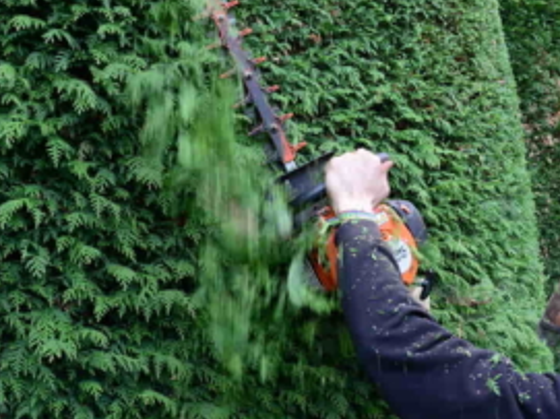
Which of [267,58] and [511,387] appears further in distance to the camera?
[267,58]

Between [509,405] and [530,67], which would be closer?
[509,405]

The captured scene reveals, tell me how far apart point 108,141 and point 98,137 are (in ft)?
0.10

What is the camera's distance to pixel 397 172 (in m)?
3.03

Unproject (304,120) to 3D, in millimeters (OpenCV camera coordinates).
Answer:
(79, -282, 2863)

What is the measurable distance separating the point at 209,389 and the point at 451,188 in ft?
3.70

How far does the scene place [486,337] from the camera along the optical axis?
10.4 feet

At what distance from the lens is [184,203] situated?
2.59m

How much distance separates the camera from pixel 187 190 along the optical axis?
2563 millimetres

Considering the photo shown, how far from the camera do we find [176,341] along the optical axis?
2.58 m

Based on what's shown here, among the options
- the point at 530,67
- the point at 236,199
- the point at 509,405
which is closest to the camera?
the point at 509,405

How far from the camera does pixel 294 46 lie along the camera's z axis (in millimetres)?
2923

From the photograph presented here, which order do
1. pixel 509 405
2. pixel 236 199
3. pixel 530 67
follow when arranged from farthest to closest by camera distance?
pixel 530 67
pixel 236 199
pixel 509 405

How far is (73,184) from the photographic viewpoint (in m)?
2.56

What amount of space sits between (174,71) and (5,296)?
0.75 metres

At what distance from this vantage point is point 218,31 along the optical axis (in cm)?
259

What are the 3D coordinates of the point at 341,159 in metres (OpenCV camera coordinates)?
(0.15, -0.12, 2.25)

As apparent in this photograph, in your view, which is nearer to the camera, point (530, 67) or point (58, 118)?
point (58, 118)

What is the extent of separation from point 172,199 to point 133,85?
1.09 feet

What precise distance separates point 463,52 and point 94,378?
70.5 inches

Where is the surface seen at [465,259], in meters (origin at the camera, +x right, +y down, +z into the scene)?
(0.65, 0.17, 3.18)

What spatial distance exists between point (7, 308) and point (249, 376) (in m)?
0.68

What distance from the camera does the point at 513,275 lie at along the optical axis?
3.41 meters
